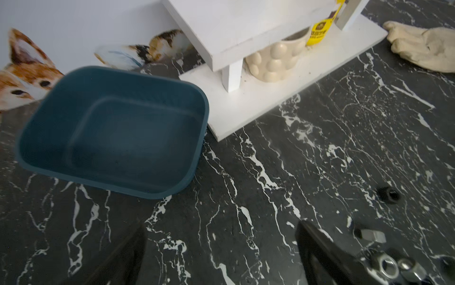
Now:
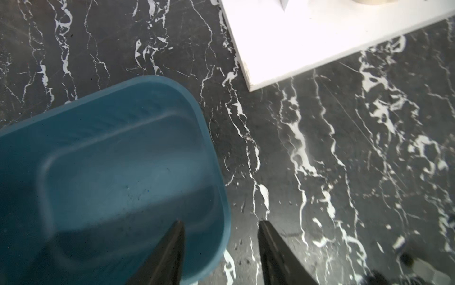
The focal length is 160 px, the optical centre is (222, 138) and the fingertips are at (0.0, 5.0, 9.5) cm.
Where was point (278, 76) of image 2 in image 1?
[233, 128]
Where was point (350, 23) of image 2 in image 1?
[266, 92]
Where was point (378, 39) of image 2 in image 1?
[285, 97]
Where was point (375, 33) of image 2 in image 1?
[281, 95]
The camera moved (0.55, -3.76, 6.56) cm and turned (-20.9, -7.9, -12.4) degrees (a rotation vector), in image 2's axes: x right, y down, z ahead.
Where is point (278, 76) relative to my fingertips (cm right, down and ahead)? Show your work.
In image 1: (233, 128)
Lens distortion: small
Corrected for the turn = (233, 128) rotated by (20.9, 7.9, 12.4) degrees = (267, 70)
Parallax in x = 267 - 278 = -11 px
Pixels from centre = 267 - 222 = 45 px
Depth = (focal length · move right - pixels from centre · move ahead) / parallax = (160 · 0.55 - 45 · 6.56) / (-11) = (88 - 295.2) / (-11) = -207.2 / (-11) = 18.8 cm
Right of the camera ≈ 6.5 cm
Down from the camera ≈ -6.8 cm
From the fingertips = (right, down, depth) - fingertips = (6.5, -6.8, 18.8) - (0.0, 5.0, 9.5) = (6.5, -11.8, 9.3) cm
Between the fingers? no
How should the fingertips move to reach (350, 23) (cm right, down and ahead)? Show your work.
In image 1: (266, 92)
Lens distortion: small, but non-square pixels can throw off triangulation
Depth by eye ≈ 17.8 cm
Right of the camera ≈ 14.3 cm
Down from the camera ≈ -11.9 cm
From the fingertips = (right, down, depth) - fingertips = (14.3, -11.9, 17.8) - (0.0, 5.0, 9.5) = (14.3, -16.9, 8.3) cm
Between the fingers? no
